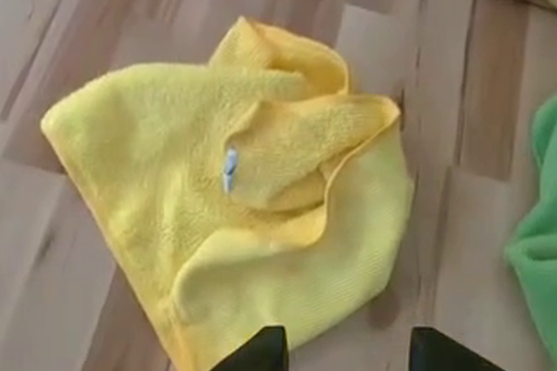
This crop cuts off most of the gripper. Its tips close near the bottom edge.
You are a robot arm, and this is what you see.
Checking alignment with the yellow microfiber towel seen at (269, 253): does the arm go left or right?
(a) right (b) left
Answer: b
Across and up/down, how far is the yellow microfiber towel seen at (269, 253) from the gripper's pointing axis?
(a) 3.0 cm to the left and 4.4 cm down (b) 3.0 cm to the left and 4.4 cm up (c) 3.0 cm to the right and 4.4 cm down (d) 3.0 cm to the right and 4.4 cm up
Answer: a
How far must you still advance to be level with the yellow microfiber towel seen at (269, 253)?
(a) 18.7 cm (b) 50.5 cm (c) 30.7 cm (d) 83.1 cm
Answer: a
